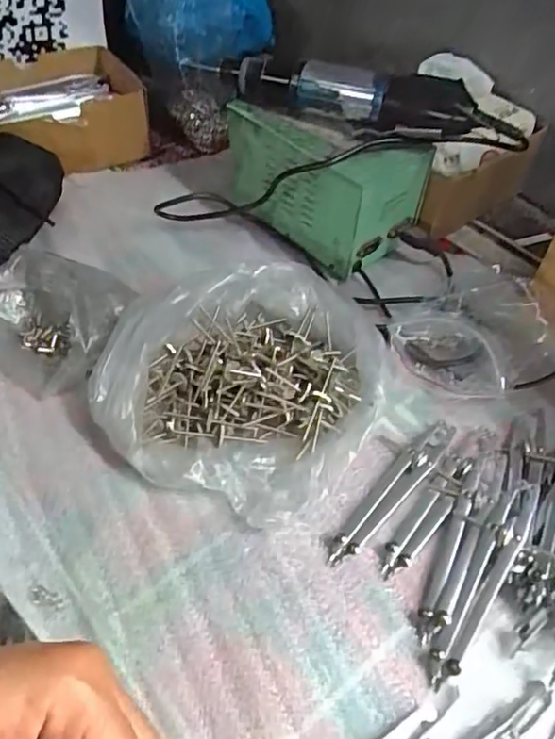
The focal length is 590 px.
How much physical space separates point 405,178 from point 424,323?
122 mm

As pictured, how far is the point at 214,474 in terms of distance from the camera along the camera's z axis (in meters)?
0.354

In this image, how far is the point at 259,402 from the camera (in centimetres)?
39.7

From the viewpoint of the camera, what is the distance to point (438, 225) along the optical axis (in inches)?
21.25

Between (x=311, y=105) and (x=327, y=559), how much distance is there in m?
0.349

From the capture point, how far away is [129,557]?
0.340m

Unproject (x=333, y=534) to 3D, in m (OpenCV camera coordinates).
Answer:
(0.034, 0.100, 0.357)

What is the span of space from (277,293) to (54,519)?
218mm

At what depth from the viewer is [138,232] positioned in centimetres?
54.2

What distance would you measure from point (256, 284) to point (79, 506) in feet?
0.651

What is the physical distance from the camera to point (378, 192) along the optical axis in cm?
45.5

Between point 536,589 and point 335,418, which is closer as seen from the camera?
point 536,589

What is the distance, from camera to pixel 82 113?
0.563 metres

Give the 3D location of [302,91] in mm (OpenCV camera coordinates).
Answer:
(20, -222, 470)

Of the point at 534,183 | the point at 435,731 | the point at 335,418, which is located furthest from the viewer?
the point at 534,183

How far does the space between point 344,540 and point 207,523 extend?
0.271 feet

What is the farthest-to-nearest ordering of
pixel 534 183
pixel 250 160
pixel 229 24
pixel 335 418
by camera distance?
pixel 229 24 → pixel 534 183 → pixel 250 160 → pixel 335 418

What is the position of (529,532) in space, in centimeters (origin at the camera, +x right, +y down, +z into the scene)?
(14.4, 9.3, 33.8)

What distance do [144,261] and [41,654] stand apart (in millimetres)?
391

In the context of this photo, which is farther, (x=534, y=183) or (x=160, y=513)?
(x=534, y=183)

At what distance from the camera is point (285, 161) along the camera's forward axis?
480mm

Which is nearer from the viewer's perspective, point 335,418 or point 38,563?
point 38,563

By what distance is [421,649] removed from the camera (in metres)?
0.317
